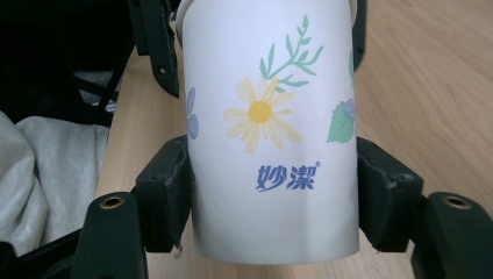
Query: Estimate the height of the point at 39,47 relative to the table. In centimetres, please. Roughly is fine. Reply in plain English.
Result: Measured up from the table, the point at 39,47 is at 5 cm.
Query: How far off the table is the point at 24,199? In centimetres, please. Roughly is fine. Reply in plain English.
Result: Relative to the table, the height of the point at 24,199 is 2 cm.
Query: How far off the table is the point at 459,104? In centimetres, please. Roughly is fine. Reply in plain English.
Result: The point at 459,104 is 0 cm above the table.
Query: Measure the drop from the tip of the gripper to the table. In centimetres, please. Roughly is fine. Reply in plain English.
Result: The tool tip's height over the table is 10 cm.
